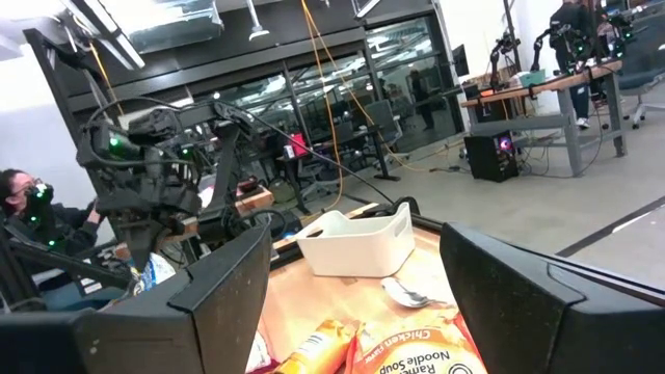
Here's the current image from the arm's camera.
Looking at this image, if the gripper moves 80 cm forward, will the fingertips travel beyond the white bin located at <361, 247>? Answer in JSON.
=> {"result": true}
Which way do we move the orange noodle packet located at <426, 344> to line it up with the gripper, right or left in the photo? Answer in JSON.
=> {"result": "left"}
Relative to the white bin located at <361, 247>, is the orange noodle packet located at <426, 344> up or down in the image? Answer in JSON.
=> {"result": "down"}
relative to the camera, is the white bin located at <361, 247> farther or closer than the orange noodle packet located at <426, 344>? Answer in JSON.
=> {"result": "farther"}
